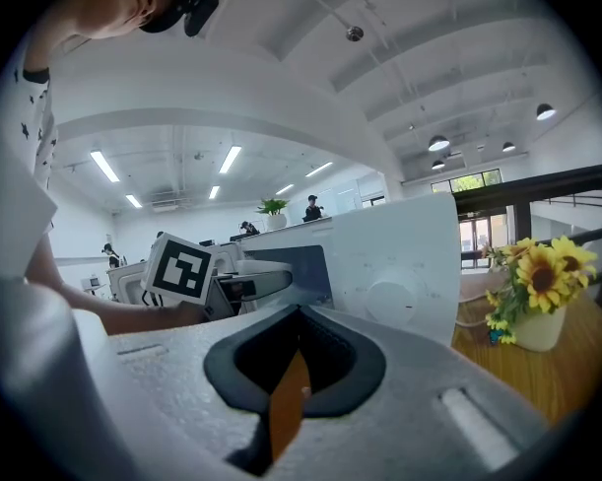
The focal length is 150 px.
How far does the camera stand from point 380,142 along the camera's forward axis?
351.6cm

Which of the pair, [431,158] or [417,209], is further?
[431,158]

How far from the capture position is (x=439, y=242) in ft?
0.244

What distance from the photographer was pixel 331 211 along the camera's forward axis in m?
5.333

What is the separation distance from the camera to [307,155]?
4.341 meters

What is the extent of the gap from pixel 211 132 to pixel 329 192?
407.4 cm

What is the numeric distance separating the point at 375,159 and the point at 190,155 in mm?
4611

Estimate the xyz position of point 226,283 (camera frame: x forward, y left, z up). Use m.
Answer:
(0.169, 0.091, -0.053)

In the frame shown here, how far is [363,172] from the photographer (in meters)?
4.408

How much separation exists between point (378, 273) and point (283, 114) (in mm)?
1979

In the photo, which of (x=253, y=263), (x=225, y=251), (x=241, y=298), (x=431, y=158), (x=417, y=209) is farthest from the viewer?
(x=431, y=158)

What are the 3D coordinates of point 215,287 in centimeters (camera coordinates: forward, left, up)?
(16.0, 10.2, -5.6)

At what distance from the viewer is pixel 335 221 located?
13.2 cm

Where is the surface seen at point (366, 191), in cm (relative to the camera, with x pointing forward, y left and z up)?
(464.3, -220.0, 164.4)

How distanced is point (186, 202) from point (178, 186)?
679mm

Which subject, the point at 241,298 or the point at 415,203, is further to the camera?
the point at 241,298

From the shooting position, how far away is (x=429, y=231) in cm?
7.8

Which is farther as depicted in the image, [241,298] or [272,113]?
[272,113]

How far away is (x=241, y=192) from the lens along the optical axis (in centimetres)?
539.8

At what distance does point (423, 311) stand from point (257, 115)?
179.9 centimetres

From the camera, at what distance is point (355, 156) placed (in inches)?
99.95

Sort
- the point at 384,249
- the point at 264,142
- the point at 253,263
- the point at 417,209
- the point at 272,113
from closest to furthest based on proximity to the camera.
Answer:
the point at 417,209, the point at 384,249, the point at 253,263, the point at 272,113, the point at 264,142

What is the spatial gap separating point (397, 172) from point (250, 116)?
4.963 m
